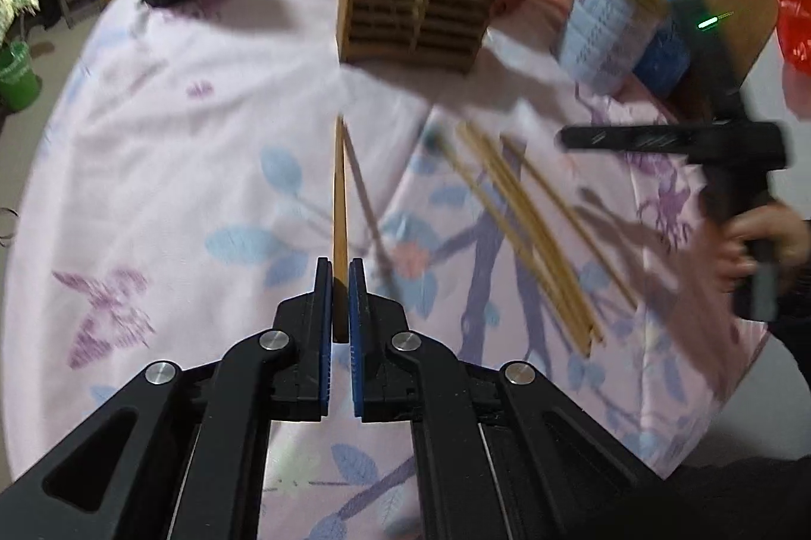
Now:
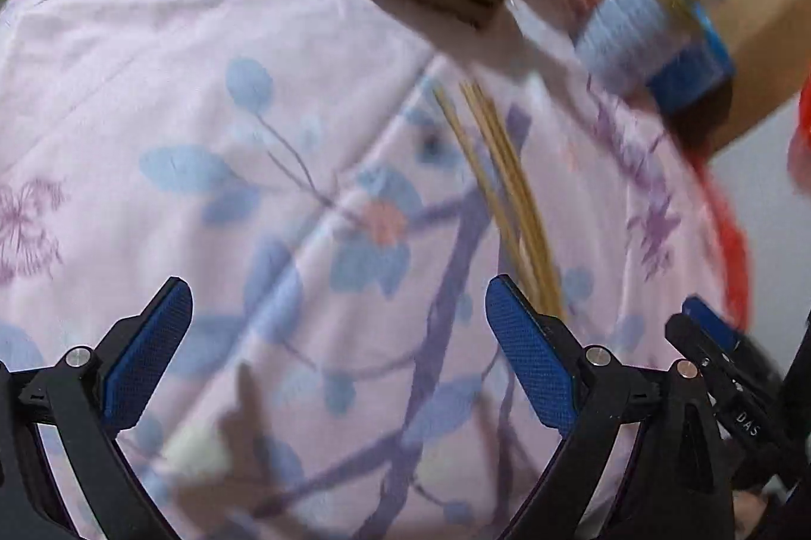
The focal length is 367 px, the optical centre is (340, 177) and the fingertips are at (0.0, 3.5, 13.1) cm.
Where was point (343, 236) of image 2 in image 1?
[379, 276]
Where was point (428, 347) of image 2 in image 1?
[465, 351]
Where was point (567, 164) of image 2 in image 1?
[566, 171]
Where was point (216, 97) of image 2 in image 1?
[257, 184]
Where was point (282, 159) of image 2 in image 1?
[320, 225]
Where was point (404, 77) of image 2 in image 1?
[407, 134]
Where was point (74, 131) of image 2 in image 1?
[144, 227]
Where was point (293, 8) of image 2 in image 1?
[302, 95]
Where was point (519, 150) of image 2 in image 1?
[518, 172]
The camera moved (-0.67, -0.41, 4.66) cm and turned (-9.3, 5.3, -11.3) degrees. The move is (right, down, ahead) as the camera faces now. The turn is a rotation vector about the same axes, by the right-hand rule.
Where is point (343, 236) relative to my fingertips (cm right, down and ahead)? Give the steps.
Match in image 1: (379, 276)
Lens distortion: too large to triangulate
Estimated depth ~ 18.7 cm
Right of the camera = (x - centre x) * depth / focal length = (343 - 340) * 18.7 / 367 = 0.2 cm
Down from the camera = (y - centre y) * depth / focal length = (236 - 177) * 18.7 / 367 = 3.0 cm
From the fingertips = (right, down, depth) - fingertips = (0.2, 3.0, 18.7) - (0.0, 3.5, 13.1) = (0.2, -0.5, 5.6) cm
Between the fingers? no
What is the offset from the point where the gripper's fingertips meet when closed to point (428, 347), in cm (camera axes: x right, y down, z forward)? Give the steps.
Match in image 1: (465, 351)
Lens distortion: too large to triangulate
Estimated depth ~ 17.5 cm
Right of the camera ~ 4.6 cm
Down from the camera ~ 8.9 cm
From the fingertips = (right, down, depth) - fingertips = (4.6, 8.9, 17.5) - (0.0, 3.5, 13.1) = (4.6, 5.4, 4.4) cm
Between the fingers? no
